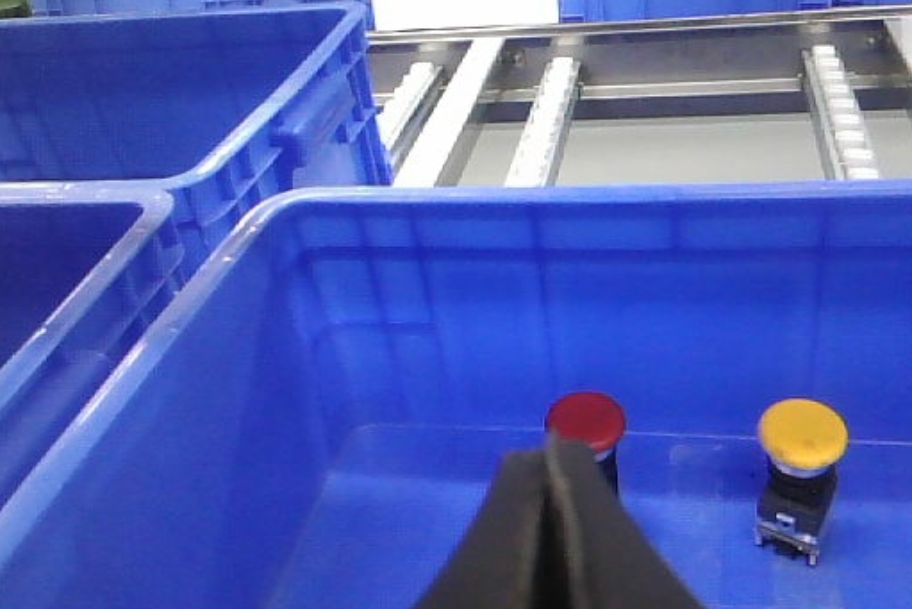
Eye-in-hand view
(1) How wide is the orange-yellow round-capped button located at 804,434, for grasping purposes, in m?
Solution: 0.038
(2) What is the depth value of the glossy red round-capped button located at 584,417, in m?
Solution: 0.426
